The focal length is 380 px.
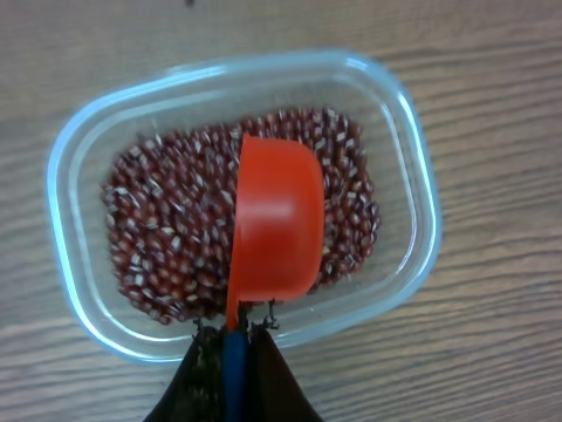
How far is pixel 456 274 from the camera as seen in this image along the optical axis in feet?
0.817

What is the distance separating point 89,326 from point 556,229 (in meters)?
0.282

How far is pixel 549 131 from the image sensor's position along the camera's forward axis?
0.870 feet

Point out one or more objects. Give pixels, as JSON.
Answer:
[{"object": "clear tub", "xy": [67, 152]}, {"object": "orange-red scoop", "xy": [274, 229]}]

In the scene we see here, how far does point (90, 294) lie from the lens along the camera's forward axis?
0.143 m

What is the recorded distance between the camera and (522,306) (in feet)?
0.840

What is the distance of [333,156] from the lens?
0.644ft

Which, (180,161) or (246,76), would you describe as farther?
(180,161)

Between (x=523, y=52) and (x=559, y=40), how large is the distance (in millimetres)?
27

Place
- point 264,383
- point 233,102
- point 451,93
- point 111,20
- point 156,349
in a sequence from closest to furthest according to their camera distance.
point 264,383 → point 156,349 → point 233,102 → point 111,20 → point 451,93

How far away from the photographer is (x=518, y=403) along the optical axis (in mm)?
252

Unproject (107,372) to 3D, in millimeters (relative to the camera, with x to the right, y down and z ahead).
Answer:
(-100, 93, 210)

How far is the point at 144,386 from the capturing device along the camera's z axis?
0.213m

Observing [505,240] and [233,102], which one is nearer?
[233,102]

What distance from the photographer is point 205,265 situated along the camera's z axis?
0.170 m

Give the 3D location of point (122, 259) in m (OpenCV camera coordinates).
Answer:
(-0.074, 0.023, 0.171)

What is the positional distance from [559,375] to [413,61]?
22.0cm

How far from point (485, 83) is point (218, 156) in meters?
0.187
